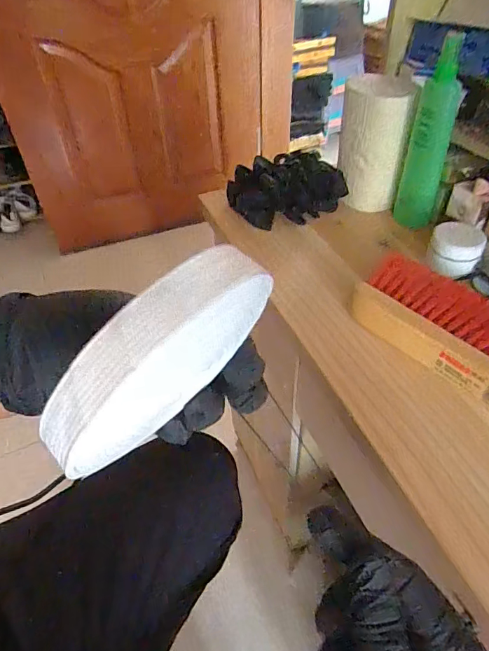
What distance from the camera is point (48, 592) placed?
0.39 metres

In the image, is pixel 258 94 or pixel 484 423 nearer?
pixel 484 423

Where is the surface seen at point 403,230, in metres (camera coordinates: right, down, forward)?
(0.201, -0.120, 0.559)

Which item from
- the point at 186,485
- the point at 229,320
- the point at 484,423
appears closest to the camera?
the point at 229,320

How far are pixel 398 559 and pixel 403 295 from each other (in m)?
0.28

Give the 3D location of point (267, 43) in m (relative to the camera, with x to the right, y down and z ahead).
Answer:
(0.089, -1.110, 1.734)

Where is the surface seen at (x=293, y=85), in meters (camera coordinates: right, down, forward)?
(0.229, -1.131, 2.081)

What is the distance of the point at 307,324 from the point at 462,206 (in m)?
0.23

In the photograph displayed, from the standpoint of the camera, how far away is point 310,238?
54.2 centimetres

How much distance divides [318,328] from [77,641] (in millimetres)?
362

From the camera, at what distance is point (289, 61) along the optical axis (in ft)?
6.13

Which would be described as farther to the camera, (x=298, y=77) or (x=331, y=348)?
(x=298, y=77)

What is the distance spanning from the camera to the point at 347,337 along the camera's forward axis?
17.41 inches

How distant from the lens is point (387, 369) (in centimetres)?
40.4

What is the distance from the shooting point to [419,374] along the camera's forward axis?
0.39 meters

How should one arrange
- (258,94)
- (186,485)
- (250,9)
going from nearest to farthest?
(186,485), (250,9), (258,94)

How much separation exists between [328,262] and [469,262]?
0.15 meters

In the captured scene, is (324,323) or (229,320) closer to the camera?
(229,320)

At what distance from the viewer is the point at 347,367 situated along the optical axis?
422 mm

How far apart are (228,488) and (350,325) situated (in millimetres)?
241

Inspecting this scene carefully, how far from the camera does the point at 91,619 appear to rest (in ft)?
1.32

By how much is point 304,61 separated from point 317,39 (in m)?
0.10

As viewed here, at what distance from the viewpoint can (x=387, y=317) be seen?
40.9cm
